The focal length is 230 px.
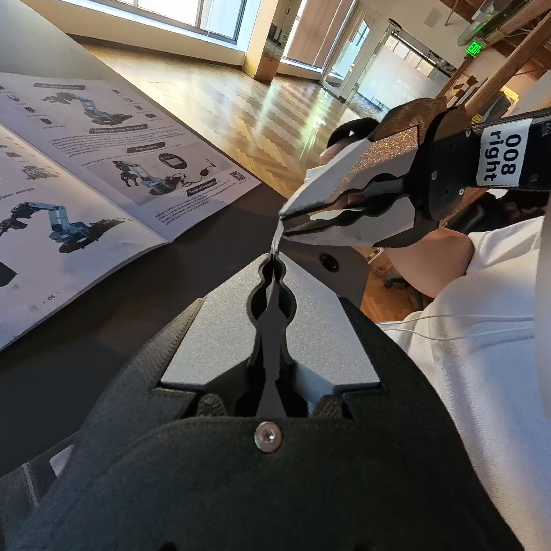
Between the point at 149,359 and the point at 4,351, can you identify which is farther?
the point at 4,351

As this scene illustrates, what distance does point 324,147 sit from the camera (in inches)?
170.77

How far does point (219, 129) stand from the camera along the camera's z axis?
2.868 m

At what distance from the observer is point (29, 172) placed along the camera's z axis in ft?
0.639

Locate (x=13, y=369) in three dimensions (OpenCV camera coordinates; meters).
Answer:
(-0.150, 0.054, 0.133)

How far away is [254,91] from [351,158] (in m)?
5.705

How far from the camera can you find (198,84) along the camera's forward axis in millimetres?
3438

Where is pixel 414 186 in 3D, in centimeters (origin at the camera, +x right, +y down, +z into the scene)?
(9.9, -6.4, 16.5)

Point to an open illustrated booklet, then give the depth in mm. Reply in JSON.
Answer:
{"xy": [89, 167], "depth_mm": 242}

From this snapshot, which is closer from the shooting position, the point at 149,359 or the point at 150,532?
the point at 150,532

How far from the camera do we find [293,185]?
2.844 meters

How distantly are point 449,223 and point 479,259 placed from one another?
2.006 m

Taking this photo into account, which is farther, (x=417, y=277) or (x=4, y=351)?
(x=417, y=277)

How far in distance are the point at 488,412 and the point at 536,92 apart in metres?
7.095

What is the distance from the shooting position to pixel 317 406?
59 mm

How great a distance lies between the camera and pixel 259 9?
172.39 inches

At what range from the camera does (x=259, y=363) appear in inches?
7.69

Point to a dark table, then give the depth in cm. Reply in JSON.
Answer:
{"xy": [208, 262], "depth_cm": 24.0}

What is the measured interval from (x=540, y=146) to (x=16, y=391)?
32.8 cm
